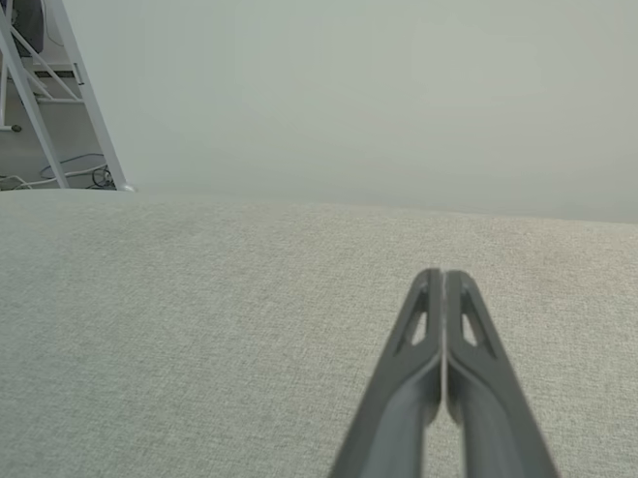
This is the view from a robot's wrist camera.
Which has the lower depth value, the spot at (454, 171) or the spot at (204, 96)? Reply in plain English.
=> The spot at (454, 171) is closest.
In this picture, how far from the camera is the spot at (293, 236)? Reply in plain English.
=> It's 44.8 cm away.
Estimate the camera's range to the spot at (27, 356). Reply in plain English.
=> It's 35.4 cm away.
